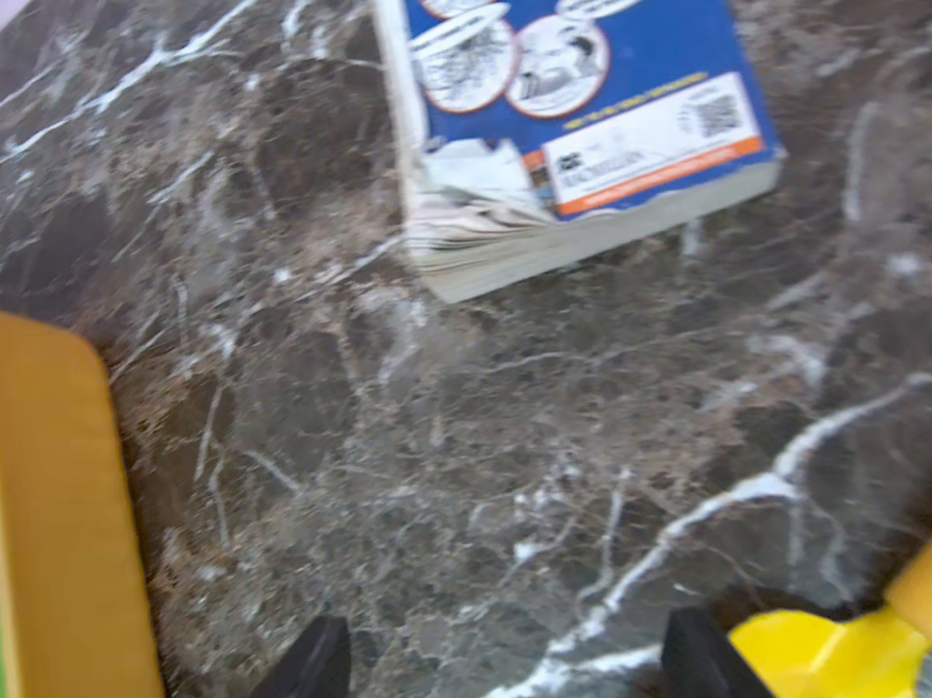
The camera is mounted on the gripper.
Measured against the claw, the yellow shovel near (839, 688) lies right.
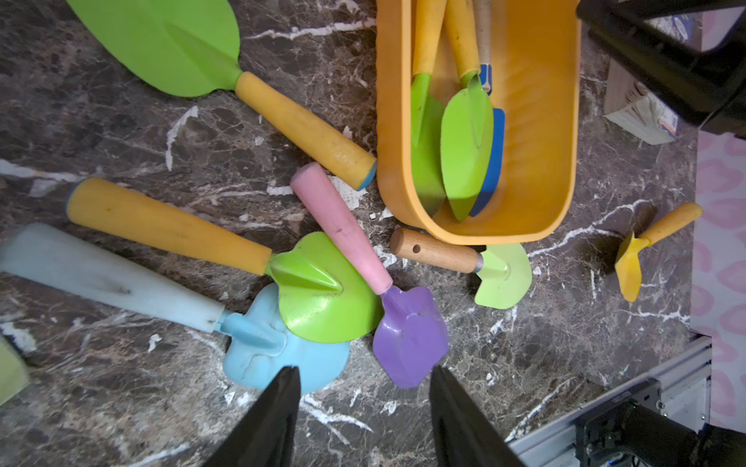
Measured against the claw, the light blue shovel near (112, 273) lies left.
